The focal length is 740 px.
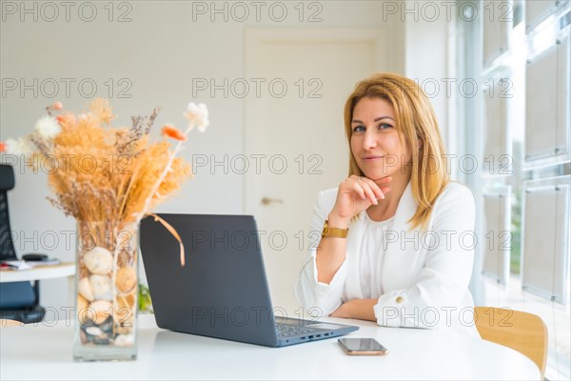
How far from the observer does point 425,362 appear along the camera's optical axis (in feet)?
3.85

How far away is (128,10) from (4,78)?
3.20 ft

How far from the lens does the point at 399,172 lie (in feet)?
6.42

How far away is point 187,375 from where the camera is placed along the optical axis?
108 centimetres

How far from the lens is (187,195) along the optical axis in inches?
197

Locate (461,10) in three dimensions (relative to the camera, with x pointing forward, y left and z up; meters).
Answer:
(4.21, -1.00, 1.03)

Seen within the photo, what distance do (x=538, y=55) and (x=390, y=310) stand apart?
5.34 ft

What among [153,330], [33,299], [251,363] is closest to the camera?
[251,363]

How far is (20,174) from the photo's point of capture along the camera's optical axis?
16.4 feet

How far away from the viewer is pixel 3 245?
4.36m

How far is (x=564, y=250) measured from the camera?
2.54 metres

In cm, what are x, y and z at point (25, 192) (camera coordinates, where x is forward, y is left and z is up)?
(500, 176, -2)

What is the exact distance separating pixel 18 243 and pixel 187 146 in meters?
1.33

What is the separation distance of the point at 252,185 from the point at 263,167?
0.15 m

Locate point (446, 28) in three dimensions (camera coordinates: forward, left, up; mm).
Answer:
(4266, -933, 939)

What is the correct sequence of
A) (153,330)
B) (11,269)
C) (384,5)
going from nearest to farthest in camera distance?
(153,330)
(11,269)
(384,5)

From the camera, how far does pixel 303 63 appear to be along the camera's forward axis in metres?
5.07

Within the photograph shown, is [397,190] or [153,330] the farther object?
[397,190]

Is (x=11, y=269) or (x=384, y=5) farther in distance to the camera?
(x=384, y=5)

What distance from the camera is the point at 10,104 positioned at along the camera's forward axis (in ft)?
16.5

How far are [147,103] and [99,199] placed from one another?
3.98 metres

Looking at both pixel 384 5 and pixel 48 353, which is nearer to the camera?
pixel 48 353

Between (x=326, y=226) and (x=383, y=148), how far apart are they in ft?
0.85
